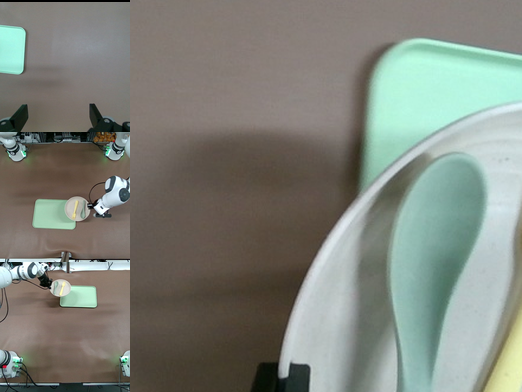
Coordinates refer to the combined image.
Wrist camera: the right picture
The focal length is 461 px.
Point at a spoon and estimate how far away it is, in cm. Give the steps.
Location: (431, 267)
Opposite edges: (397, 376), (456, 154)
Apparent size = sqrt((456 - 397)^2 + (376 - 154)^2) = 230 px
Real size ≈ 8.4 cm
Distance from the camera = focal length * real size / apparent size = 461 * 8.4 / 230 = 16.8 cm
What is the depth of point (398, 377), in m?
0.172
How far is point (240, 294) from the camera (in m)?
0.296
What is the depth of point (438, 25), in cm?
30.5
